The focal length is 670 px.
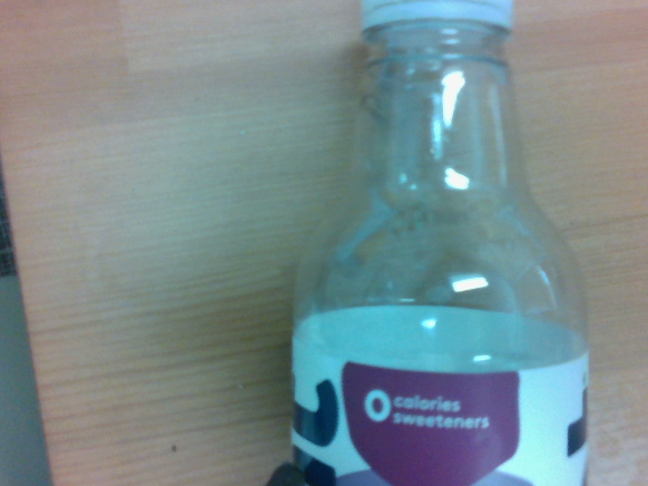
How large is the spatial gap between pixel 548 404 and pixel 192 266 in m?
0.09

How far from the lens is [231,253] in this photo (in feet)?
0.55

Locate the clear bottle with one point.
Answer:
(440,283)

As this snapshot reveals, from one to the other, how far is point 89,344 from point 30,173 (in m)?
0.04

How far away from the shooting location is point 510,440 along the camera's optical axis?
120mm

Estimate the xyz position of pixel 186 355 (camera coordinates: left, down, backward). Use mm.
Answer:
(34, 27, -167)

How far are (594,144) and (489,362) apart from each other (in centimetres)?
7.9

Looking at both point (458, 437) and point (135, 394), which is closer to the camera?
point (458, 437)

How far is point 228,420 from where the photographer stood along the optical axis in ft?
0.55

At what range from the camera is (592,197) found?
173mm

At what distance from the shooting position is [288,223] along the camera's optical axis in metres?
0.17

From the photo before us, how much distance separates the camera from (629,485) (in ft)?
0.58

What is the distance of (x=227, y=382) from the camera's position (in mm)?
168

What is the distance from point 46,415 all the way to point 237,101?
8.9cm

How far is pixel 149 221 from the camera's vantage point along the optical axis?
0.17m

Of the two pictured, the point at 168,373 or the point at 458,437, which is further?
the point at 168,373

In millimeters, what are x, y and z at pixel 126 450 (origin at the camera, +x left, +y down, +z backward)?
(48, 51, -168)
